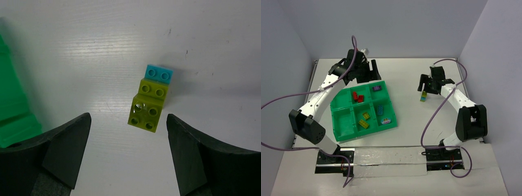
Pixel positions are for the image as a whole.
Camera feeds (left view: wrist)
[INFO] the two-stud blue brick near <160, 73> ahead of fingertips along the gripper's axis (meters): 0.060
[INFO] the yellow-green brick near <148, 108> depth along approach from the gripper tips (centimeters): 1.3
